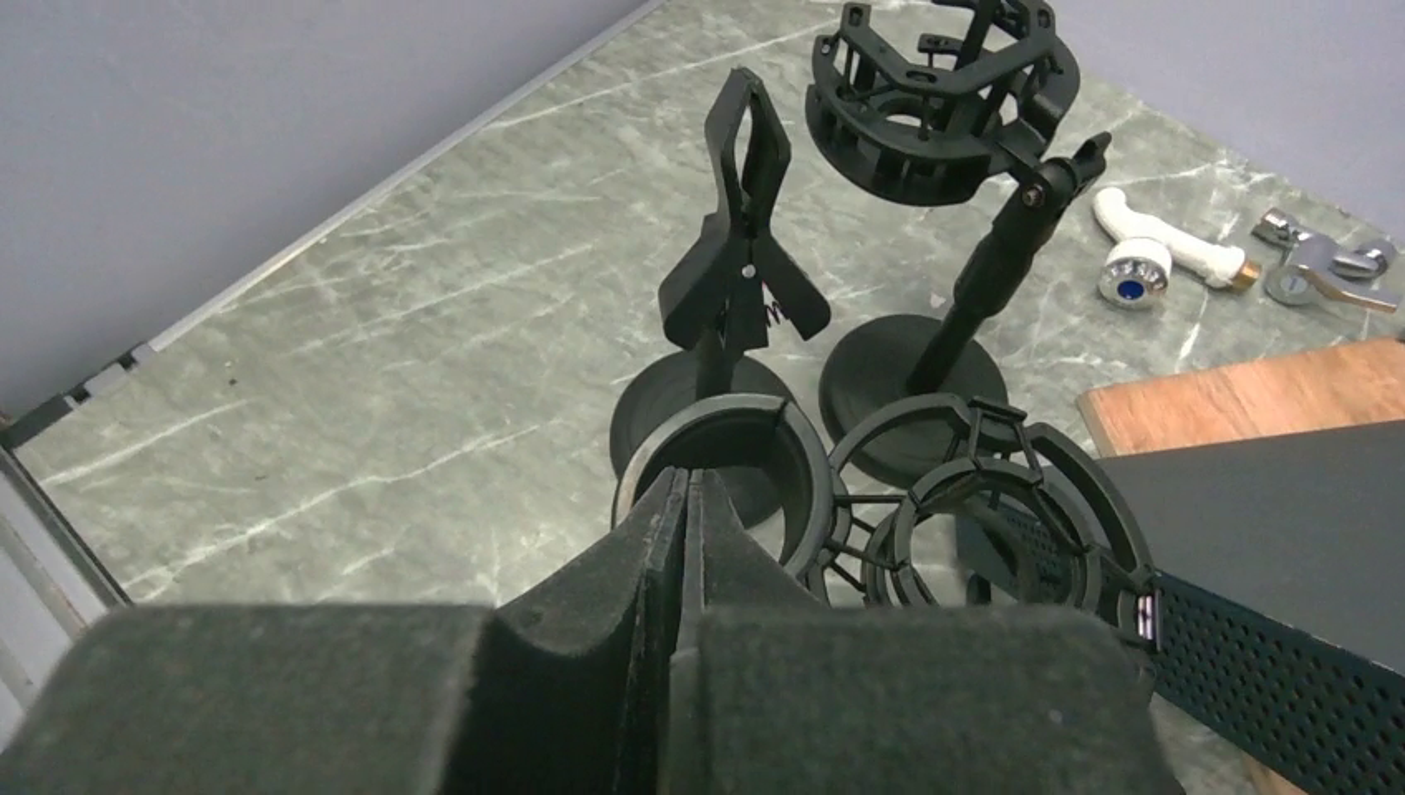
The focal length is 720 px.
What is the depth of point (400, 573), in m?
0.371
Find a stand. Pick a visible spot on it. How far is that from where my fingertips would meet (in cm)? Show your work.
Where the fingertips would meet: at (687, 484), depth ≈ 14.9 cm
Stand: at (734, 260), depth ≈ 21.0 cm
Forward = object depth - fingertip depth = 21.0 - 14.9 = 6.1 cm
Right of the fingertips ≈ 1.1 cm
Down from the fingertips ≈ -5.8 cm
Straight-line distance = sqrt(forward^2 + right^2 + down^2) = sqrt(6.1^2 + 1.1^2 + (-5.8)^2) = 8.5 cm
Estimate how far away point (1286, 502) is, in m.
0.273
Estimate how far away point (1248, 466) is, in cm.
32.9
